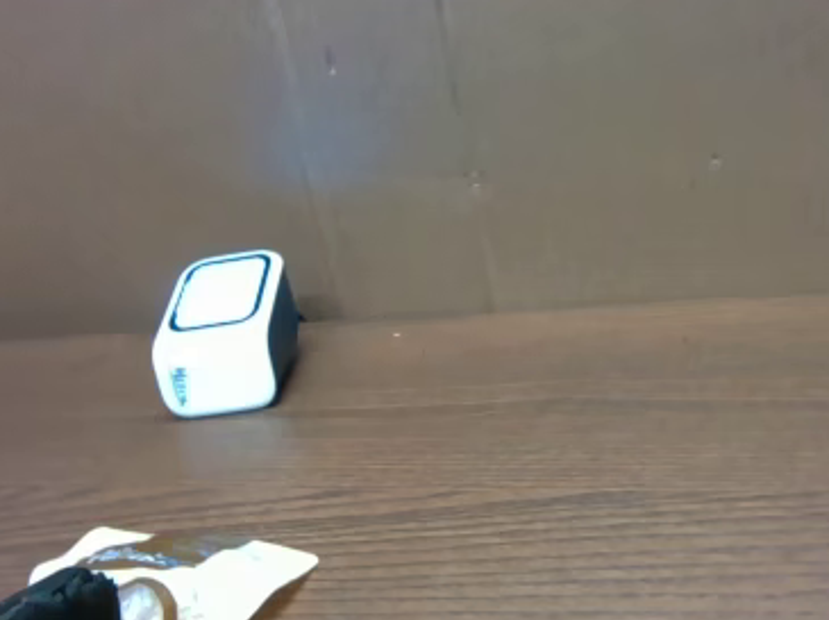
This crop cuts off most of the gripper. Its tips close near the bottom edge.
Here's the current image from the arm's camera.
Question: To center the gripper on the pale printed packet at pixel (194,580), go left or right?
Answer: left

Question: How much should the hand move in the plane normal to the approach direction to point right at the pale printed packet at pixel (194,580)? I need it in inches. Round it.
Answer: 6 left; 8 down

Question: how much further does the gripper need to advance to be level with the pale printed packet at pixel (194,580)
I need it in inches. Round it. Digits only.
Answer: 9

